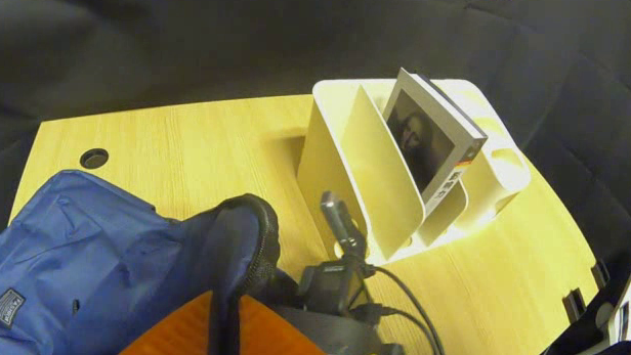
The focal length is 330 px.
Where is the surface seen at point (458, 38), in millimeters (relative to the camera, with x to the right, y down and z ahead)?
(386, -372, 702)

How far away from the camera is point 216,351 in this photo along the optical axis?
3.68 inches

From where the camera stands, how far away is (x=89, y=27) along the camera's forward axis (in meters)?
0.372

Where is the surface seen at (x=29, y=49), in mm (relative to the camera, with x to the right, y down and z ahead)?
(-448, -245, 342)

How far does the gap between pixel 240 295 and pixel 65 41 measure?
53.1cm

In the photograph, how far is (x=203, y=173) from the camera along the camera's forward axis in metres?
0.532

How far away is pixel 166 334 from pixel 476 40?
3.057 feet

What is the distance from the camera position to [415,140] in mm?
440

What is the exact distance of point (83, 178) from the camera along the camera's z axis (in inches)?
13.00

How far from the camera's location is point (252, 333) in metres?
0.108

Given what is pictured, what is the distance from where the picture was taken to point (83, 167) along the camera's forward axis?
1.560 ft

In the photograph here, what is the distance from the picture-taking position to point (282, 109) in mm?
674

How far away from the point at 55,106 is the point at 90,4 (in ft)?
0.878

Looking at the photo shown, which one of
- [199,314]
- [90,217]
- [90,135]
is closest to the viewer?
[199,314]

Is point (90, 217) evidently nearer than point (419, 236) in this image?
Yes

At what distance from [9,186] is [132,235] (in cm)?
49.6

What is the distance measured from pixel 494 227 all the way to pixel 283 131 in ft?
1.592

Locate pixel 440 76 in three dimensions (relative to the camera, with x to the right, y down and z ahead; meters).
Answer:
(0.359, -0.296, 0.814)

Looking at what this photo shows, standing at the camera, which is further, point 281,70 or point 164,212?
point 281,70

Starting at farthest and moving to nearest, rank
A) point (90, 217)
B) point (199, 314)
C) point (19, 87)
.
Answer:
point (19, 87), point (90, 217), point (199, 314)

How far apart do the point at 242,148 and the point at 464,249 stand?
0.460 metres

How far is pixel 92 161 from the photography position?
0.490 metres

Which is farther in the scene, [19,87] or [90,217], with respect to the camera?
[19,87]
